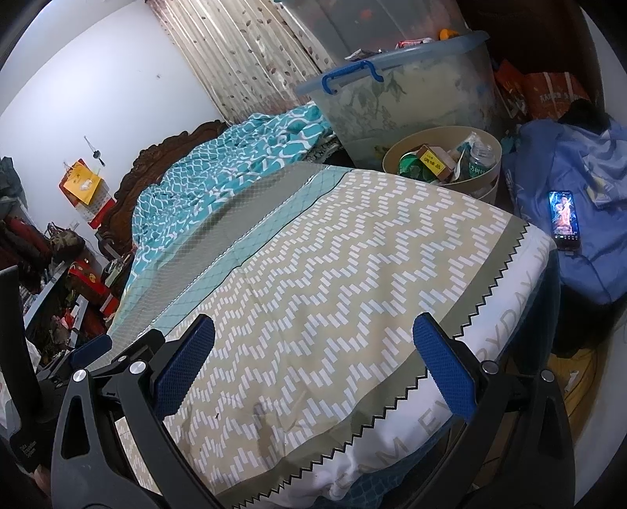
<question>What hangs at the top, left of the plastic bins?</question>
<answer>It is a patterned curtain.</answer>
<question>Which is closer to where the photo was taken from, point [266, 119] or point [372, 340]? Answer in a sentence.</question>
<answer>Point [372, 340] is the nearer one.</answer>
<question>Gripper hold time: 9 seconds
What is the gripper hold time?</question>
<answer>The gripper hold time is 9 seconds.</answer>
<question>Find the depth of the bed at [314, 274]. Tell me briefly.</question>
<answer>Looks like 0.266 metres.</answer>
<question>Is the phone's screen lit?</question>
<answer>Yes, the phone's screen is lit.</answer>
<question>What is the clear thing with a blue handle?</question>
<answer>A plastic storage bin.</answer>
